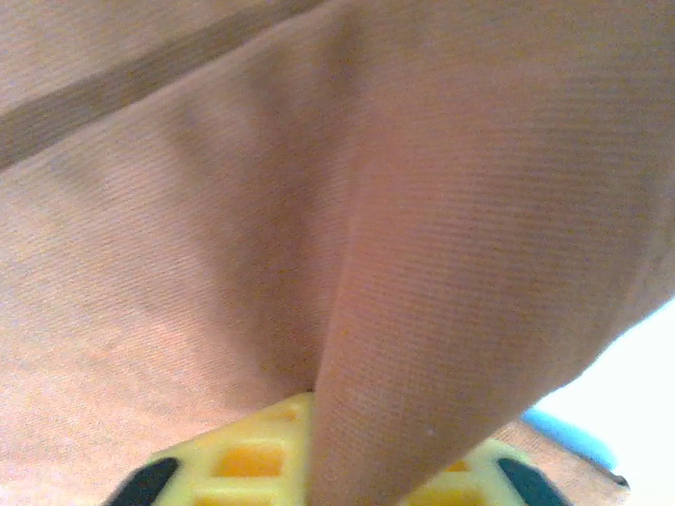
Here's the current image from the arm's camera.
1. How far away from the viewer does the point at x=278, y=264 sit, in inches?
The point at x=278, y=264 sits about 3.2in away.
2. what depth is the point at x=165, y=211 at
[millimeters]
Depth: 74mm.
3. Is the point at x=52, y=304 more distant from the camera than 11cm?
no
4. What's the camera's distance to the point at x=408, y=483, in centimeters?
Roughly 5.7cm.
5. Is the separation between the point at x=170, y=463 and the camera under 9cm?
yes
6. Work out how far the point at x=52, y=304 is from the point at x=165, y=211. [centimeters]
I get 3.2cm.
